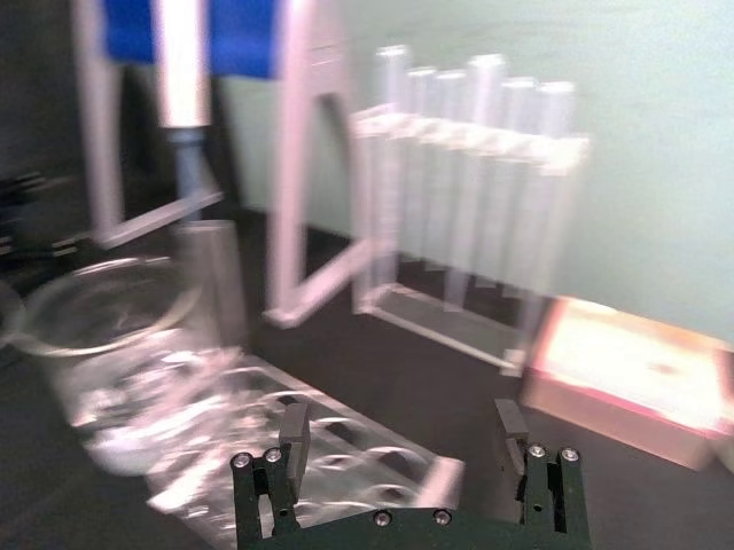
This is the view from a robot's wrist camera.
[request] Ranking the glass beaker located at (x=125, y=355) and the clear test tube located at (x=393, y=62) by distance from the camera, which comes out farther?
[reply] The clear test tube
